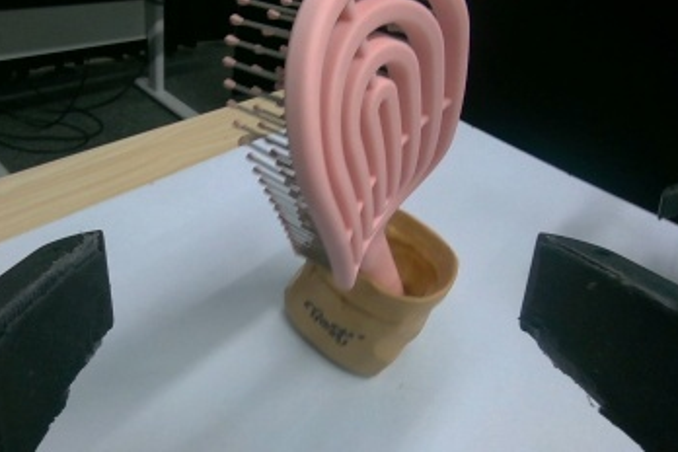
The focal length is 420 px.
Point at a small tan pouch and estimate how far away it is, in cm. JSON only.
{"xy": [373, 314], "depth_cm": 21.7}
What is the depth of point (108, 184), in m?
0.376
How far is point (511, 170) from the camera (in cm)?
48.7
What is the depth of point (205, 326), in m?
0.264
